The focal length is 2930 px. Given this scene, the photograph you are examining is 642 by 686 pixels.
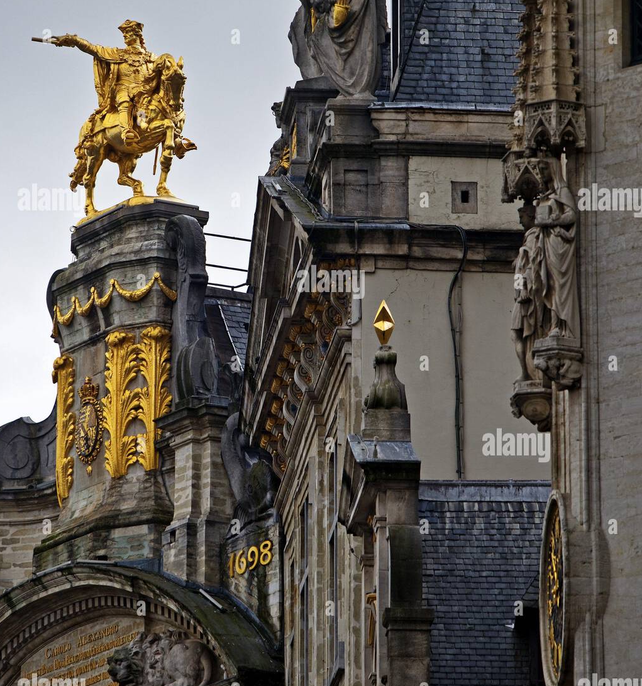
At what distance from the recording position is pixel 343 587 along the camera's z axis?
4198 centimetres

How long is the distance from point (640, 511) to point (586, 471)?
72 centimetres

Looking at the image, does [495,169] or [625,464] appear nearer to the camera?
[625,464]

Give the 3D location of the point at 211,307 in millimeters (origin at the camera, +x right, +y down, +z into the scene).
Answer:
(-2475, -804, 66379)

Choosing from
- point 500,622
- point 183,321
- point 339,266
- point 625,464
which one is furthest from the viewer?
point 183,321

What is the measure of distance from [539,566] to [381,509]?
3.05 metres

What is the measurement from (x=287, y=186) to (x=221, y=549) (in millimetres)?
15660

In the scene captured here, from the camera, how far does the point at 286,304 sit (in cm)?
4612

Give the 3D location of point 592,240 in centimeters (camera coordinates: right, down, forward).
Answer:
(248, -93, 2676)

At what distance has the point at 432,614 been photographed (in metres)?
33.5

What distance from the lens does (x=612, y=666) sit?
25.8 meters

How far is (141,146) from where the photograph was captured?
65.2 metres

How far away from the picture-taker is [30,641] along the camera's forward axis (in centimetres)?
6466

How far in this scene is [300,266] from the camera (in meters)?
44.2

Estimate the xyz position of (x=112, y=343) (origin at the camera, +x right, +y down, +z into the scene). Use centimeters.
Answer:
(-458, 2, 6439)

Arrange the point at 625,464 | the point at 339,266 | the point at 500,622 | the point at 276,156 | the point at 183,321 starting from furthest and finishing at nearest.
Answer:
1. the point at 183,321
2. the point at 276,156
3. the point at 339,266
4. the point at 500,622
5. the point at 625,464

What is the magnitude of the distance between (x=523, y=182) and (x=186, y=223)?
37.1 metres

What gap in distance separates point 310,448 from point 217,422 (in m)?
14.8

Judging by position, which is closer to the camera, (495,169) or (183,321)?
(495,169)

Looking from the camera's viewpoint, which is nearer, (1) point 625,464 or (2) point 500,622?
(1) point 625,464

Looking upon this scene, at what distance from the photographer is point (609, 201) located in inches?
1054

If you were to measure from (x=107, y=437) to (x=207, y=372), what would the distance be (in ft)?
9.74

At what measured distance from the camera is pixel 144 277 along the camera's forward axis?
6475 cm
